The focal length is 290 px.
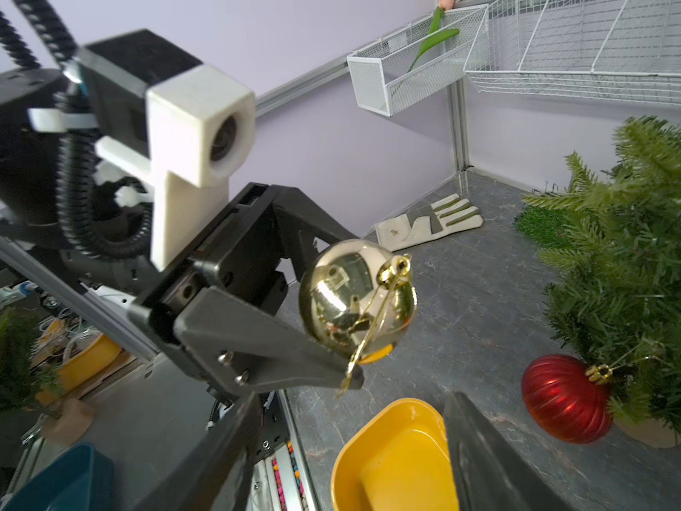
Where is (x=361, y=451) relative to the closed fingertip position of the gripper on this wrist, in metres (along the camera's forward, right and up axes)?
(0.302, 0.025, -0.202)

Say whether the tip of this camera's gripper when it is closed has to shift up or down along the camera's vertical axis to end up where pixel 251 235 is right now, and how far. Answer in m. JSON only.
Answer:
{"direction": "up", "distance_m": 0.059}

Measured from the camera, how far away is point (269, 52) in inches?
22.53

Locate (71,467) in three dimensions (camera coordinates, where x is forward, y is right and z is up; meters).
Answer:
(0.550, -0.492, -0.361)

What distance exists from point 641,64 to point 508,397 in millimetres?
520

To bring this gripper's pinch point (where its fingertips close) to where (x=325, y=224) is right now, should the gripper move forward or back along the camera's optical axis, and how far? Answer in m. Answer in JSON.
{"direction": "forward", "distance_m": 0.070}

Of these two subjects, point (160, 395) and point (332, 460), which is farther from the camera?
point (160, 395)

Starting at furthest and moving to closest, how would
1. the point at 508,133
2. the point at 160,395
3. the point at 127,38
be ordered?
the point at 508,133 → the point at 160,395 → the point at 127,38

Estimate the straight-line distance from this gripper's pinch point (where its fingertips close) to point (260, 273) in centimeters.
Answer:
10.1

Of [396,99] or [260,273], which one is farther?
[396,99]

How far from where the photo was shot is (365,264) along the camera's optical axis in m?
0.128

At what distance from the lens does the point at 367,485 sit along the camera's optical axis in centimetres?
40.0

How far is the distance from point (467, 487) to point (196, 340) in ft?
0.351

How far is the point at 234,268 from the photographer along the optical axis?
0.150 meters

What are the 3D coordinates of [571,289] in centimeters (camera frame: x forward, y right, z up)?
(22.8, 18.9, -2.6)

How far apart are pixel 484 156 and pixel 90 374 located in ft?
3.719

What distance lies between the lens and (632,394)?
0.190 meters

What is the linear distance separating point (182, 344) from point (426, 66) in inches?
24.49

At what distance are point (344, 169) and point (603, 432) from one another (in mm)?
656

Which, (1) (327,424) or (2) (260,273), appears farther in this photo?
(1) (327,424)

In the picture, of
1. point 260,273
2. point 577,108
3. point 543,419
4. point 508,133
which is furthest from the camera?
point 508,133

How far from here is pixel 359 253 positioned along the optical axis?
131 mm

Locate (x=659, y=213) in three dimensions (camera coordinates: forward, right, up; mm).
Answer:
(190, 221, 27)

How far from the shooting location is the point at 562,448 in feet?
1.164

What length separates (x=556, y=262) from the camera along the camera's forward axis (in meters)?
0.300

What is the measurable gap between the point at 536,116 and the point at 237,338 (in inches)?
29.64

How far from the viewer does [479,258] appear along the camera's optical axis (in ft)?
1.982
